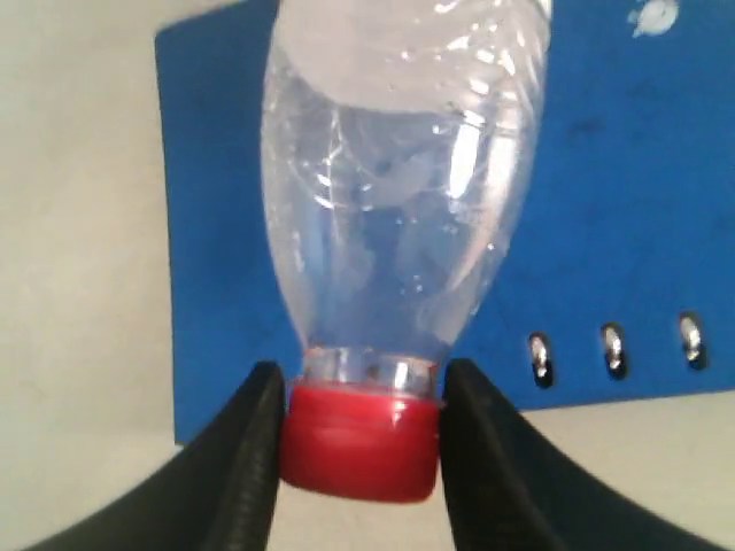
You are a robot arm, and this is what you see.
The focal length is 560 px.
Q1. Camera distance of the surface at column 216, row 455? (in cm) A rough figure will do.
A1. 8 centimeters

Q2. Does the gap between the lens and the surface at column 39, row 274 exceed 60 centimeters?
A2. No

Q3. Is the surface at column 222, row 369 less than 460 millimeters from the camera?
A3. Yes

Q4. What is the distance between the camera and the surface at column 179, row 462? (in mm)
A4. 80 millimeters

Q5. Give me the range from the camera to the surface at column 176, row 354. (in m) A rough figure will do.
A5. 0.20 meters

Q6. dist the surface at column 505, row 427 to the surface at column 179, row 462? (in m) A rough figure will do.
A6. 0.05 meters

